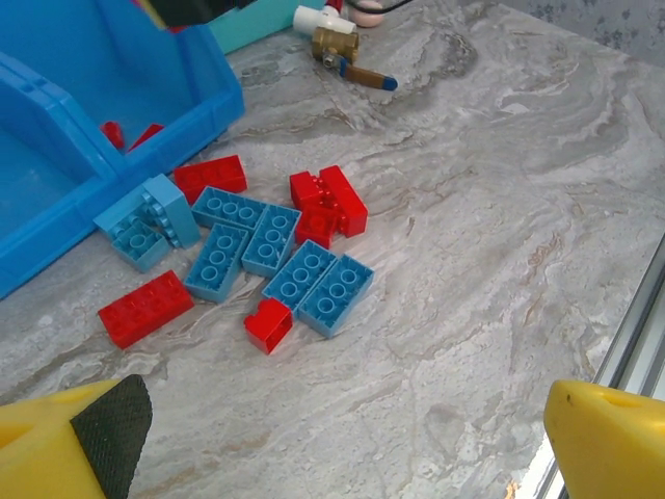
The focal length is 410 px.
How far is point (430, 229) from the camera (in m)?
0.394
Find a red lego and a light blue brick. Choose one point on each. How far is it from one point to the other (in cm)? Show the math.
Red lego: pixel (160, 300), depth ≈ 32.0 cm
Light blue brick: pixel (215, 269), depth ≈ 33.4 cm
Difference in the image plane ≈ 4.6 cm
Depth difference = 33.4 − 32.0 = 1.4 cm
Total distance = √(difference in the image plane² + depth difference²) = √(4.6² + 1.4²) = 4.8 cm
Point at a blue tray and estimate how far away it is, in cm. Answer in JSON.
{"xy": [86, 62], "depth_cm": 48.8}
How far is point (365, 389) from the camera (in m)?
0.308
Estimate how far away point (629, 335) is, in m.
0.342
